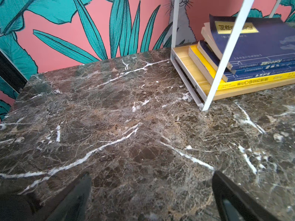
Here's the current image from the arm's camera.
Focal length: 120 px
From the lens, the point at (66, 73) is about 376 millimeters away.
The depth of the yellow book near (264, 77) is 216 millimeters.
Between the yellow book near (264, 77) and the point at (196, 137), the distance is 161 millimeters.
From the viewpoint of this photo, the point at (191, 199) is 158 millimeters away.
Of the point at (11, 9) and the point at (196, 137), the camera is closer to the point at (196, 137).
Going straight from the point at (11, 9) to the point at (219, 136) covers 525 millimeters.
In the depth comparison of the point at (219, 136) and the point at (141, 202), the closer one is the point at (141, 202).
